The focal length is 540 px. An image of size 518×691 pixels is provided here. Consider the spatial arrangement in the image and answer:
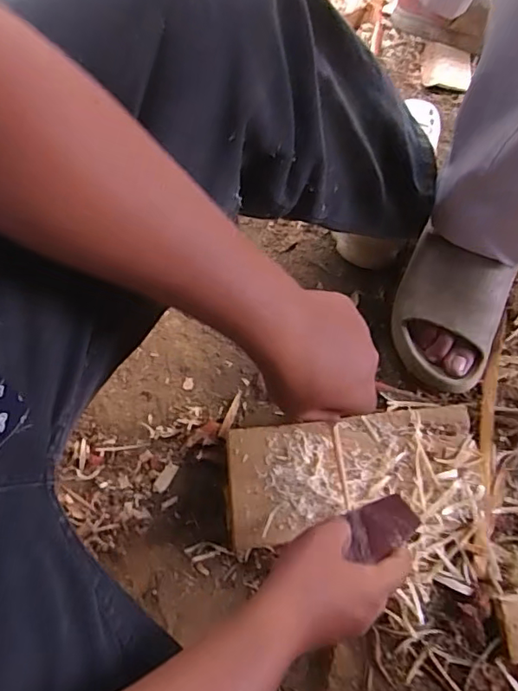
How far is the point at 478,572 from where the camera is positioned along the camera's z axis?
60.5 cm

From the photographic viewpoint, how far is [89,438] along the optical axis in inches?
24.16

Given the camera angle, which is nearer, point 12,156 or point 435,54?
point 12,156

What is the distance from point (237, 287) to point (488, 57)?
0.374 m

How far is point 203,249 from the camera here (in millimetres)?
285

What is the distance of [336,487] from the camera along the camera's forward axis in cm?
56.4

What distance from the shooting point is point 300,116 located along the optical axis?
39.6 centimetres

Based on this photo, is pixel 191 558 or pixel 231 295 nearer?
pixel 231 295

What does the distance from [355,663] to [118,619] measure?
348 millimetres

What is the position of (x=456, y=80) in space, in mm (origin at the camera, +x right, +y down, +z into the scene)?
(363, -490, 984)

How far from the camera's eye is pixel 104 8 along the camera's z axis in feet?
0.953

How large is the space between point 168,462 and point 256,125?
0.382 m

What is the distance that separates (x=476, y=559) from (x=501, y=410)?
0.564 feet

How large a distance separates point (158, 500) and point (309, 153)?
0.397 meters

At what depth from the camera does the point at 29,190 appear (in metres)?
0.243

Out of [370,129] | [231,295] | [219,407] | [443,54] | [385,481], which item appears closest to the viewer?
[231,295]

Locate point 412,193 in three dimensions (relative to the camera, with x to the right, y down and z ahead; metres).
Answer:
(0.170, -0.168, 0.594)

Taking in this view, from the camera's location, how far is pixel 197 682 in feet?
1.002

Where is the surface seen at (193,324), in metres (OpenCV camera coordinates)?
(-0.080, -0.026, 0.669)

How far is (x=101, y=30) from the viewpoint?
0.298m

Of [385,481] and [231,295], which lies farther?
[385,481]

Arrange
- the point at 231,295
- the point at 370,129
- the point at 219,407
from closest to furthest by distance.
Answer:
the point at 231,295
the point at 370,129
the point at 219,407

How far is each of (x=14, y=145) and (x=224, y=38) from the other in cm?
14.7
